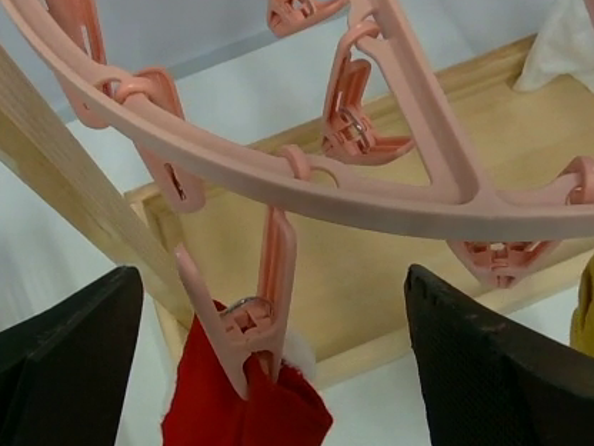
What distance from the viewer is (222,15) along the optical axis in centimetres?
63.3

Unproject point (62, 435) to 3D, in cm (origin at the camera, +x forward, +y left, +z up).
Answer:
(9.5, 4.1, -3.7)

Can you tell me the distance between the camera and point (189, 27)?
0.63 meters

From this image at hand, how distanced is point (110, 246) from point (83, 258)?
0.27 m

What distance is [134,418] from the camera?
50.7 centimetres

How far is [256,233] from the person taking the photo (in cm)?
56.3

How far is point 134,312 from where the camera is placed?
0.14 metres

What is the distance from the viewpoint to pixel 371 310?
0.53 m

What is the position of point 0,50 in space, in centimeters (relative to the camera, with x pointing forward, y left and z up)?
(22.3, 12.4, 7.2)

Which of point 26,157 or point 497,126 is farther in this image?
point 497,126

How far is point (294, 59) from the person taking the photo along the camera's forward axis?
65.2cm

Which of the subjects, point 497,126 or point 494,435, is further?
point 497,126

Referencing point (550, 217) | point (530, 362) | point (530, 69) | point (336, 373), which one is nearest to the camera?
point (530, 362)

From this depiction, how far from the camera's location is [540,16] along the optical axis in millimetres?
647

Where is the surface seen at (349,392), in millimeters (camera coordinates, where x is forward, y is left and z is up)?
(502, -46, -150)

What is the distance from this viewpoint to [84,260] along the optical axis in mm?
571

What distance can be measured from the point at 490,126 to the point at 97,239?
0.43 meters

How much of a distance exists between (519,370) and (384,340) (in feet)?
1.29

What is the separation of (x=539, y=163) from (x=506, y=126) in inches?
2.02

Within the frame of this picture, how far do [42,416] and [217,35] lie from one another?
627 millimetres

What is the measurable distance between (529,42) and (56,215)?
527 mm

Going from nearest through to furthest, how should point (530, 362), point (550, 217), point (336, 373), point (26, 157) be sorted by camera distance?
point (530, 362) → point (550, 217) → point (26, 157) → point (336, 373)

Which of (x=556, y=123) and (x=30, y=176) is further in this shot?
(x=556, y=123)
